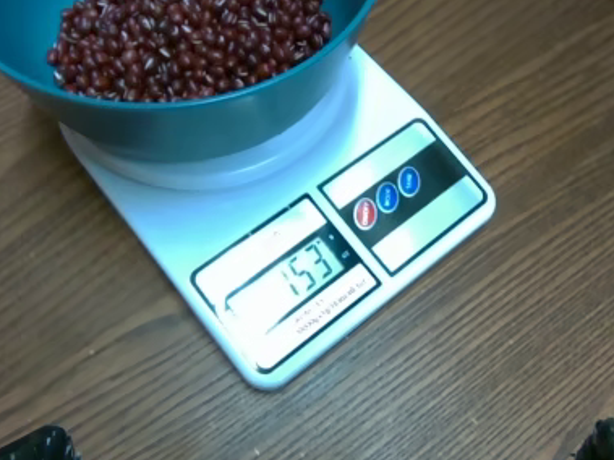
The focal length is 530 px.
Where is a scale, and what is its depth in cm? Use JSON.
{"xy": [290, 230], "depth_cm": 24.2}
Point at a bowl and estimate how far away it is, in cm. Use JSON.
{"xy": [2, 12], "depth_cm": 20.8}
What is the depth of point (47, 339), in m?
0.24
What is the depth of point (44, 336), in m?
0.24
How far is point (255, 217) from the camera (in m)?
0.24
